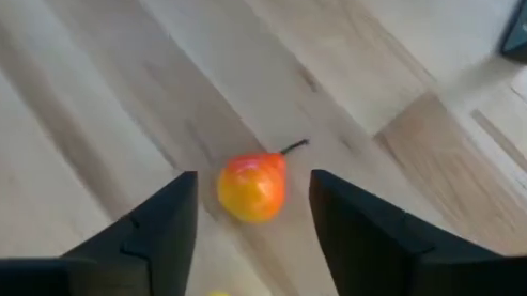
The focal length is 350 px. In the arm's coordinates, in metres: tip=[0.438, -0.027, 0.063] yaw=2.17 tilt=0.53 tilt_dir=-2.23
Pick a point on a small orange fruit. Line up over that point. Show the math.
Small orange fruit: at (252, 177)
Going straight down, the gripper lands at: (269, 179)
Gap right in the picture ~ -0.007 m
Gap up in the picture ~ 0.001 m
Picture right, in the arm's axes = (cos(yaw), sin(yaw)) = (cos(2.17), sin(2.17)) = (-0.564, 0.826)
Picture up, in the arm's axes = (-sin(yaw), cos(yaw)) = (-0.826, -0.564)
Move = gap right * picture right + gap up * picture up = -0.007 * (-0.564, 0.826) + 0.001 * (-0.826, -0.564) = (0.003, -0.006) m
New position = tip + move = (0.438, -0.027) + (0.003, -0.006) = (0.441, -0.033) m
Length of the move = sqrt(0.003**2 + (-0.006)**2) = 0.007 m
Lined up before the move (within 0.02 m)? 0.007 < 0.02, so yes
